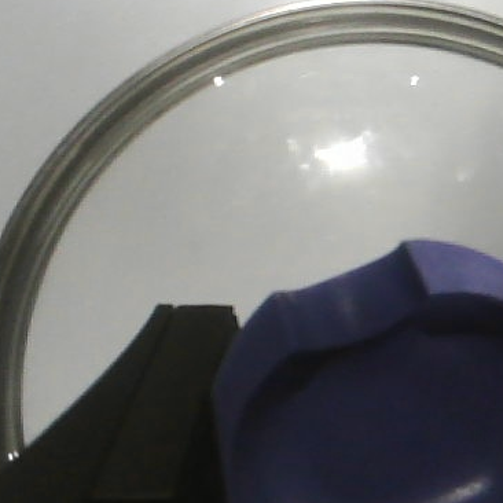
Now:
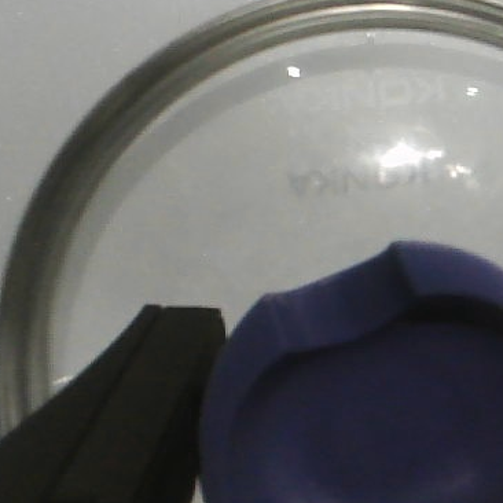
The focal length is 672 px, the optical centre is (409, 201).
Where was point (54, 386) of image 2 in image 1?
hidden
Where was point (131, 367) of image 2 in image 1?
on the gripper
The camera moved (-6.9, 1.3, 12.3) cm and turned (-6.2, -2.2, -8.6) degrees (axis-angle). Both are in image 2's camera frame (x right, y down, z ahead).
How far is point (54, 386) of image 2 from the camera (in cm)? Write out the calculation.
Match in image 1: hidden, so can't triangulate
Depth by eye: about 15.9 cm
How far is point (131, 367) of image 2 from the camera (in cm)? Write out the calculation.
Match in image 1: it moves with the camera, so can't triangulate
Depth by eye: about 8.8 cm
